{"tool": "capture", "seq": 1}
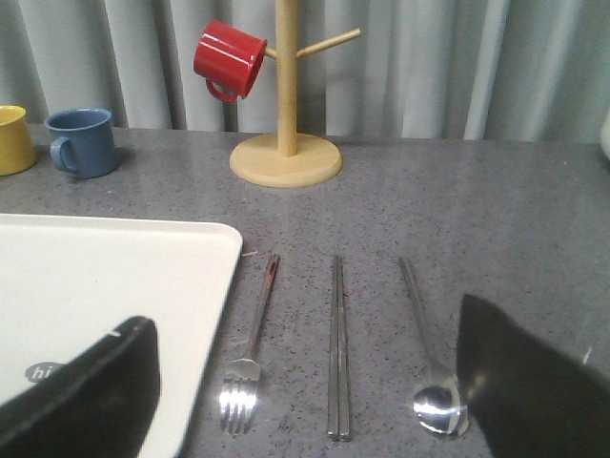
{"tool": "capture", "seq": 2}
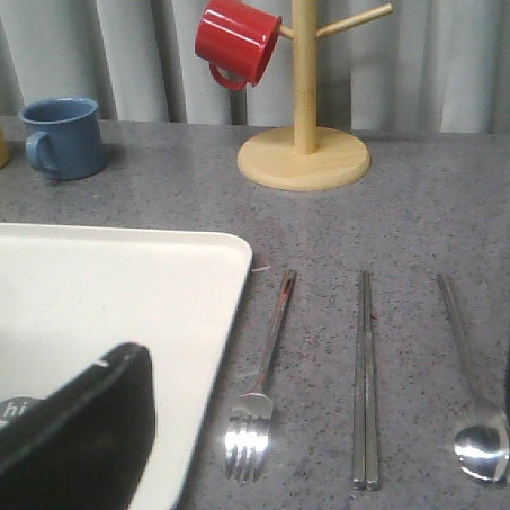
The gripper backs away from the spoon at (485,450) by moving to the left.
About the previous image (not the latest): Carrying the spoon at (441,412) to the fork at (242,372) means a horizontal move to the left in the frame.
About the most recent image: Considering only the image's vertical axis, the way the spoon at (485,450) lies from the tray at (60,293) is down.
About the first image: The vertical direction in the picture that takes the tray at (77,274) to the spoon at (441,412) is down.
